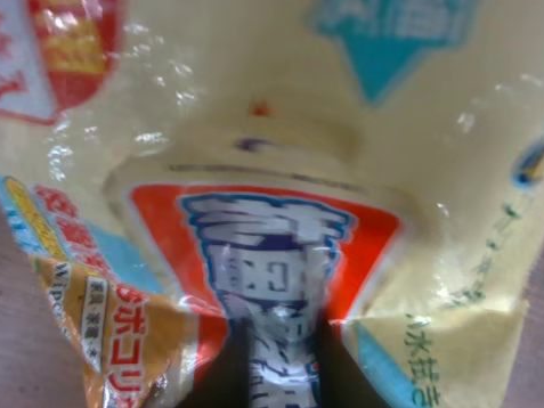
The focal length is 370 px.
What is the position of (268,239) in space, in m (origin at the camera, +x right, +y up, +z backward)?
(-0.001, -0.008, -0.082)

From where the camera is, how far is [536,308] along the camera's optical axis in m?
0.11

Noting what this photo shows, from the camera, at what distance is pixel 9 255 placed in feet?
0.38

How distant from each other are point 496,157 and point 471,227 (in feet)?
0.06

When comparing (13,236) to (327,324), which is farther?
(13,236)

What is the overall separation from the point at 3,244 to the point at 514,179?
0.472ft

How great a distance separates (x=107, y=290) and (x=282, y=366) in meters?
0.05

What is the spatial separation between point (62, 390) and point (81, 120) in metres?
0.12

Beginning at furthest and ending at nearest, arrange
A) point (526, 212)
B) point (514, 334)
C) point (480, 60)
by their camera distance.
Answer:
point (514, 334)
point (526, 212)
point (480, 60)

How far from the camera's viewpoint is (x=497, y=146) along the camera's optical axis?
0.08m

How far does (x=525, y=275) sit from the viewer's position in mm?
105

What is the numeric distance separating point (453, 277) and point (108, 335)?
0.311ft

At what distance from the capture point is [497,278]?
0.340 ft

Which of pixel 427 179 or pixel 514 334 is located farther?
pixel 514 334

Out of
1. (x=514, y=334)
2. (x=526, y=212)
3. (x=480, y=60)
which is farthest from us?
(x=514, y=334)

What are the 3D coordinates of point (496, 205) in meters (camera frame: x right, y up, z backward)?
(0.056, 0.000, -0.091)

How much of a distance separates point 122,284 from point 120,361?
0.02m

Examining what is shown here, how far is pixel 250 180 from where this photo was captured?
0.08 metres

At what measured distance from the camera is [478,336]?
11.2 centimetres

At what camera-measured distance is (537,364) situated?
124 millimetres

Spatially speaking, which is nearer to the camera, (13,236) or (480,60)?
(480,60)

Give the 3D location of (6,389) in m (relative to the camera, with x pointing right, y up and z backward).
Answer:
(-0.105, -0.073, -0.148)

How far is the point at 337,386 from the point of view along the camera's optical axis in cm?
6.3
